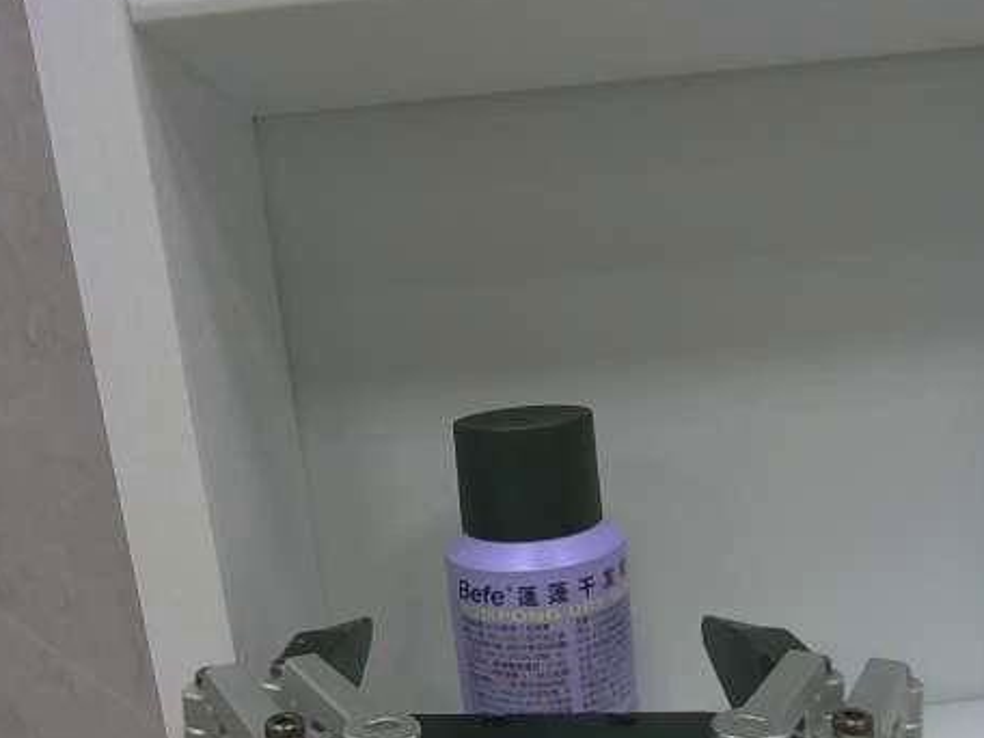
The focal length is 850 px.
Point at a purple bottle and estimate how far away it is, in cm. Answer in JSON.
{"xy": [538, 562], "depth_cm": 19.1}
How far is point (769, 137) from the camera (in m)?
0.245
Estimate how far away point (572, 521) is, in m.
0.195
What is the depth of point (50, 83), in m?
0.150
